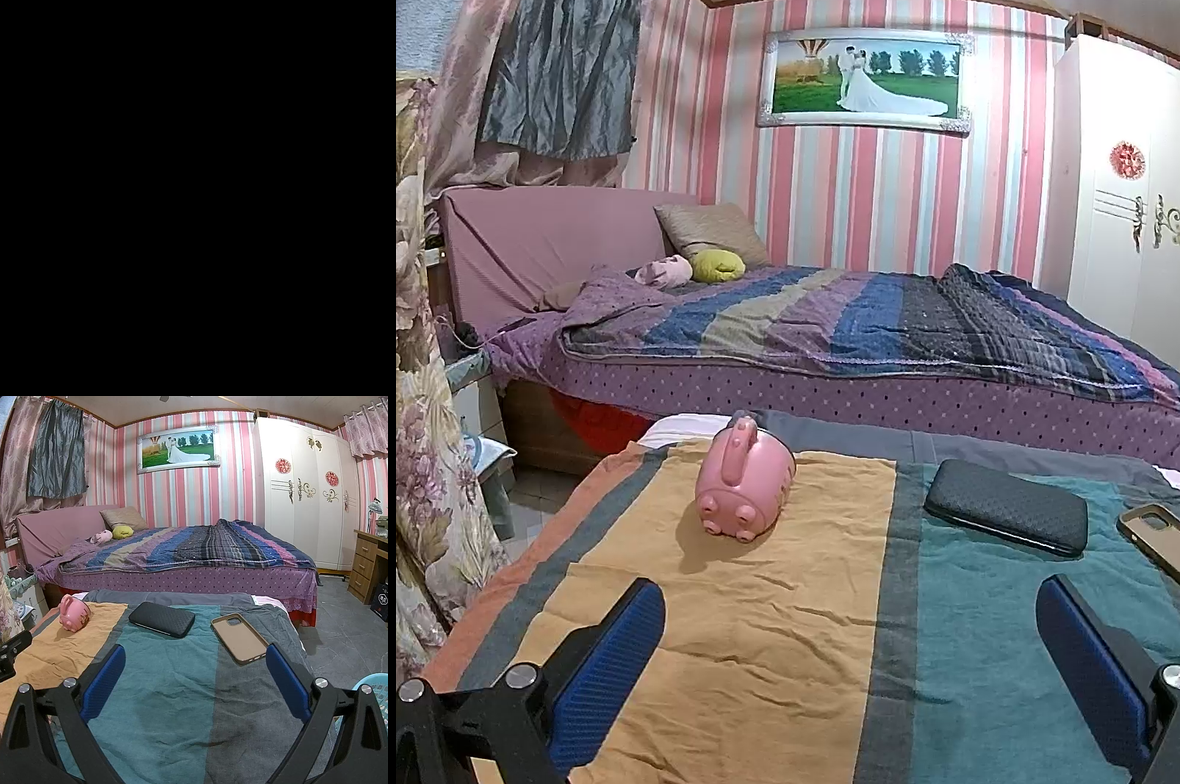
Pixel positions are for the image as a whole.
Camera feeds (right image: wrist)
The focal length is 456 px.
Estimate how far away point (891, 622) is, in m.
0.292
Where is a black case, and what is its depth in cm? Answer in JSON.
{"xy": [1006, 507], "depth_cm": 38.9}
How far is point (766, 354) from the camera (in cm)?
96.6
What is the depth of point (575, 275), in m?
1.526
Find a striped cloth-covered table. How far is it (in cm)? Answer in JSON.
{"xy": [738, 686], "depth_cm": 23.1}
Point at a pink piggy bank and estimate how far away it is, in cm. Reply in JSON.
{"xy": [741, 488], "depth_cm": 33.2}
